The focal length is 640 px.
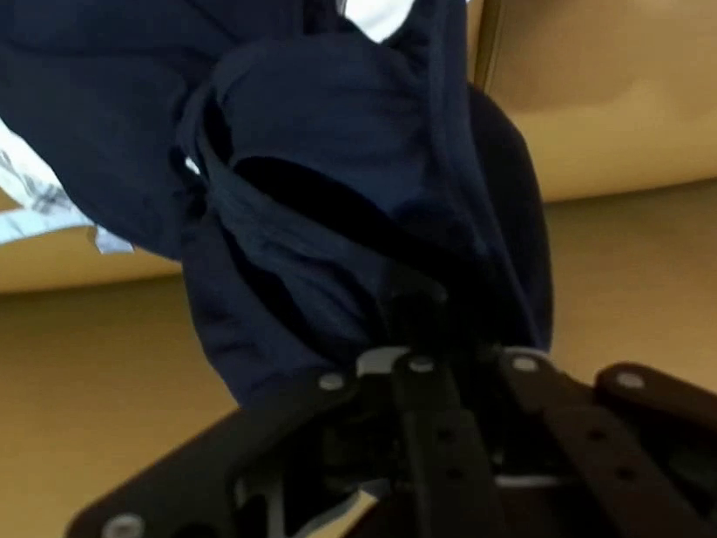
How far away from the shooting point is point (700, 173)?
828 mm

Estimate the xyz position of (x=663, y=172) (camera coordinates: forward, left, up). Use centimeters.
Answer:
(80.9, -37.3, 11.8)

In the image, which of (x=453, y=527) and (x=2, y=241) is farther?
(x=2, y=241)

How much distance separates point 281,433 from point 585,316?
0.67m

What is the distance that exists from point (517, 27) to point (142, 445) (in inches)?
21.21

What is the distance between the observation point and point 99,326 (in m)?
0.68

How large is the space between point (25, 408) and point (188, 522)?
25.00 inches

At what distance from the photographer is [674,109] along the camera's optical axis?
0.74 meters

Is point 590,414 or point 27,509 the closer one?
point 590,414

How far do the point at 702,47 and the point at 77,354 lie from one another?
730mm

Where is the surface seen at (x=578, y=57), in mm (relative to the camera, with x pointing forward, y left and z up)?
(661, -220, 213)

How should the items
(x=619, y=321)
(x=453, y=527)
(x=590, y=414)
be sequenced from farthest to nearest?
(x=619, y=321) > (x=590, y=414) > (x=453, y=527)

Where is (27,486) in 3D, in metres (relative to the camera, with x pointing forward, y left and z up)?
(0.584, 0.312, -0.205)

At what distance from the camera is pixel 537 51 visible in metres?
0.65

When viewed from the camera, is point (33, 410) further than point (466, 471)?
Yes

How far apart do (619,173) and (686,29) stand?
0.18m

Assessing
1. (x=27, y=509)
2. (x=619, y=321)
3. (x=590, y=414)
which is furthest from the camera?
(x=619, y=321)

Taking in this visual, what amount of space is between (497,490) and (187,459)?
4.6cm

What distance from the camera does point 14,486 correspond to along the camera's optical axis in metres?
0.58

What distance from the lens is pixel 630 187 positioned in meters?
0.81

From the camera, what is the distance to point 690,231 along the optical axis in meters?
0.80

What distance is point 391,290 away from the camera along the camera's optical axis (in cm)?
16.4

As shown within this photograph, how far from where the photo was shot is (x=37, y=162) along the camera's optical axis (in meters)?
0.50
